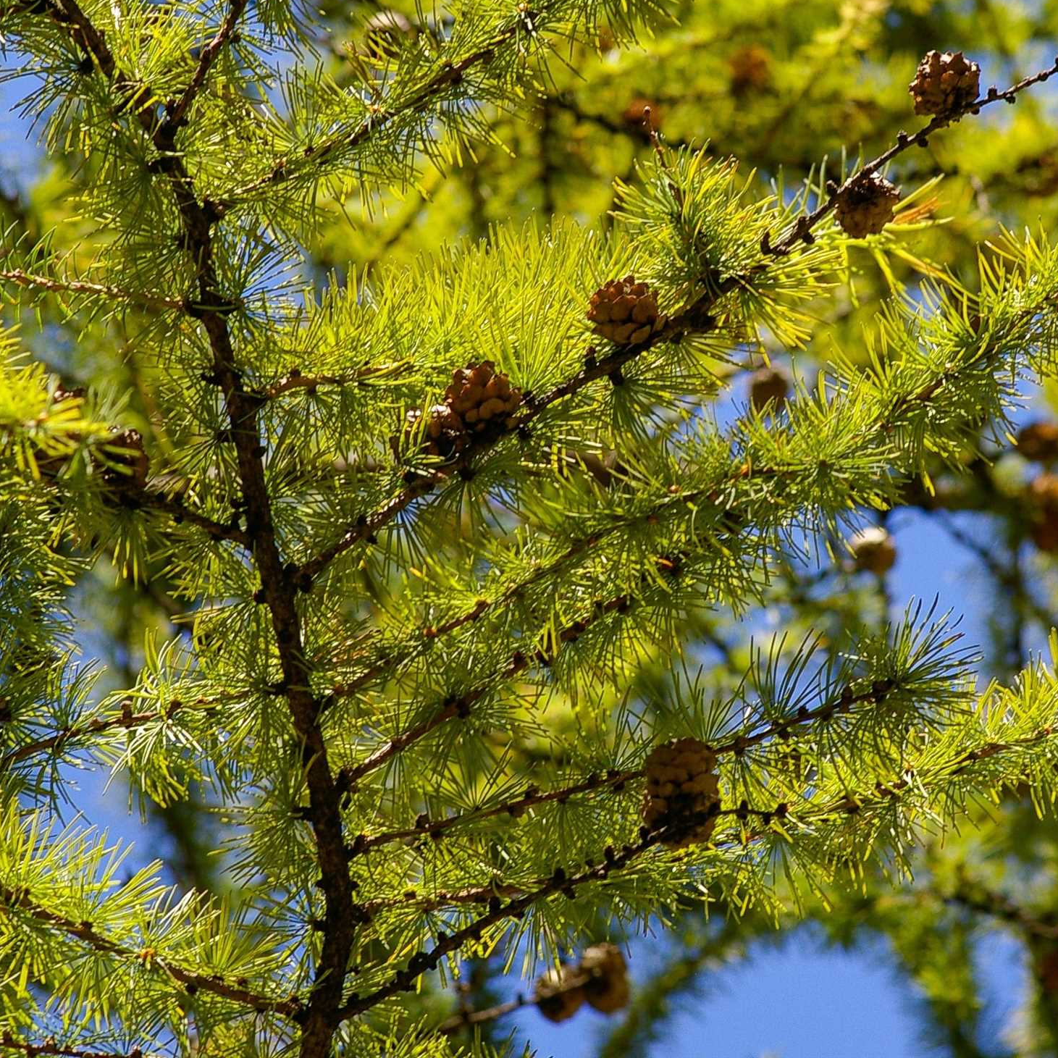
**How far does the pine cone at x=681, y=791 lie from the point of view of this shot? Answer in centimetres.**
65.3

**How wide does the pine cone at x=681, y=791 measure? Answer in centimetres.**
2.0

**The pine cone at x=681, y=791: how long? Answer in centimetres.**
2.9

